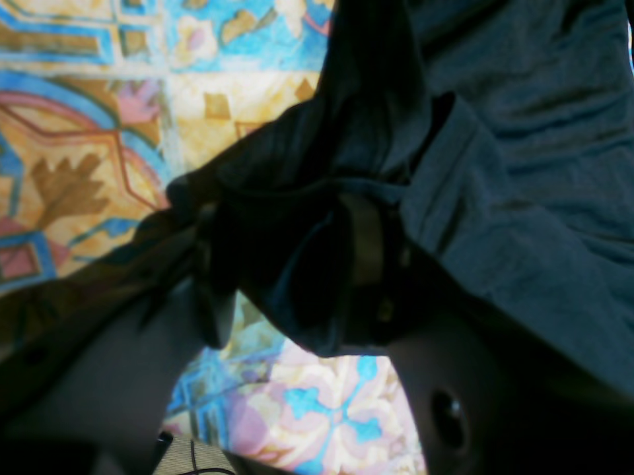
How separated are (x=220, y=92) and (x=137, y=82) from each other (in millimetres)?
23

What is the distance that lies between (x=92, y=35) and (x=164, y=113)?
0.90 inches

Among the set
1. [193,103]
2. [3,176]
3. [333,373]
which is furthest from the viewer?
[333,373]

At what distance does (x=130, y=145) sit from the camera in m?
0.091

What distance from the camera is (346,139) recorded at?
125mm

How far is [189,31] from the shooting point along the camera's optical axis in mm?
97

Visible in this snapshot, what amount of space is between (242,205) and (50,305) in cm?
5.3

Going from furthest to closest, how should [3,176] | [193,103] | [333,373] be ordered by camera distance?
1. [333,373]
2. [193,103]
3. [3,176]

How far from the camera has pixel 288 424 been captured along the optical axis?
4.92 inches

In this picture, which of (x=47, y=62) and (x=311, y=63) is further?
(x=311, y=63)

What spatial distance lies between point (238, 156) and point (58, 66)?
0.047 meters

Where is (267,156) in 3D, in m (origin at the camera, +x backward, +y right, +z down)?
(-0.107, -0.015, -0.024)

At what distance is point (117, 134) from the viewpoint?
8.9 centimetres

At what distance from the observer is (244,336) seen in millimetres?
111

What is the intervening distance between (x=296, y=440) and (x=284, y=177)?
0.305ft

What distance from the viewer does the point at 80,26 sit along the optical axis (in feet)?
0.269

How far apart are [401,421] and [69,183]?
0.506ft

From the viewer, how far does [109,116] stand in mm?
87

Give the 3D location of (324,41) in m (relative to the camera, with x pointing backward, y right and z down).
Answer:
(-0.123, 0.002, -0.067)

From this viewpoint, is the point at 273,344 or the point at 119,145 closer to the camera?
the point at 119,145

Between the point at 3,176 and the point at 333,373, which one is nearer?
the point at 3,176

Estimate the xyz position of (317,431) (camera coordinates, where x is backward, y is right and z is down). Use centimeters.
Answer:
(-13.3, 0.0, 7.2)

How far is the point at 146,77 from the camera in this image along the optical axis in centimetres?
9.1
